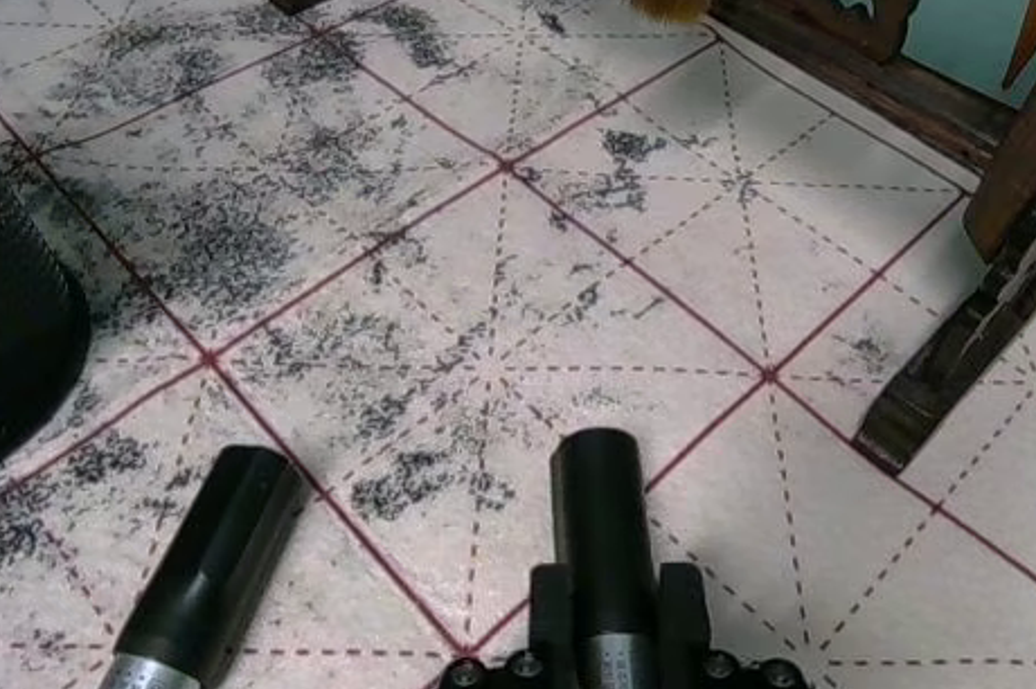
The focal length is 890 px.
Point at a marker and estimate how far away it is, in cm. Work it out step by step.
Position in the image: (190, 615)
Opposite edges: (120, 637), (209, 686)
Size in pixels = sqrt((209 - 120)^2 + (686 - 637)^2) = 102 px
Actual size: about 1.9 cm
Depth = focal length * actual size / size in pixels = 890 * 1.9 / 102 = 16.6 cm
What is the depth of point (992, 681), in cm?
18.1
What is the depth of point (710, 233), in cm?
25.7
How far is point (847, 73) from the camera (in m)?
0.216
